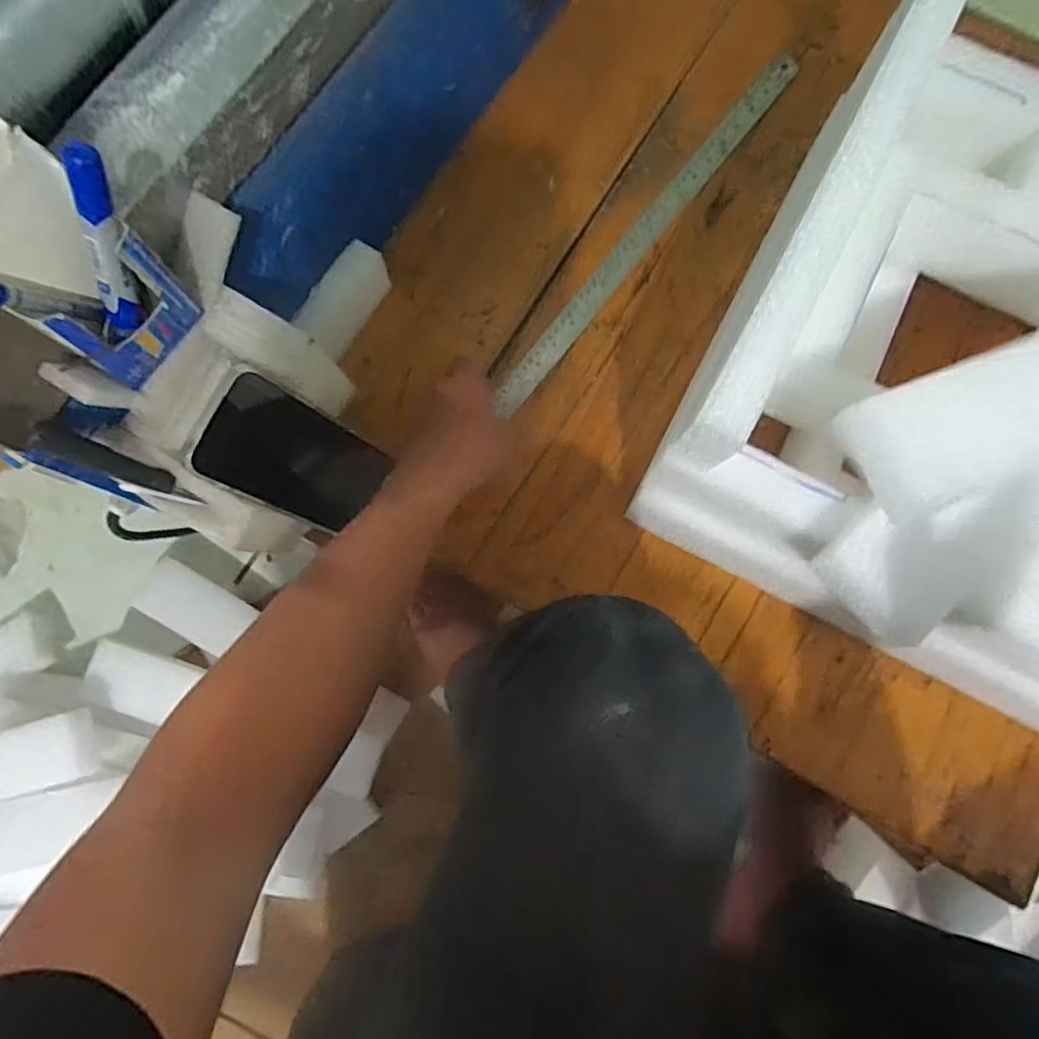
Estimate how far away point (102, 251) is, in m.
0.323
